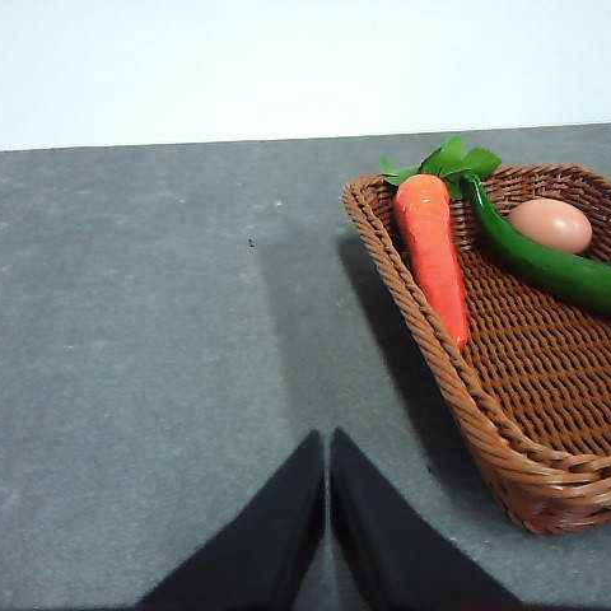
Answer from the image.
Does the photo show a beige egg? (Y/N)
Y
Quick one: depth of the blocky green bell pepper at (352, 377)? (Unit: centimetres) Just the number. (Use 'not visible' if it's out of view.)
not visible
Find the red-orange carrot and give the pixel. (Use 'not visible' if it's out of view.)
(437, 255)
Can the camera see the basket right now? (Y/N)
Y
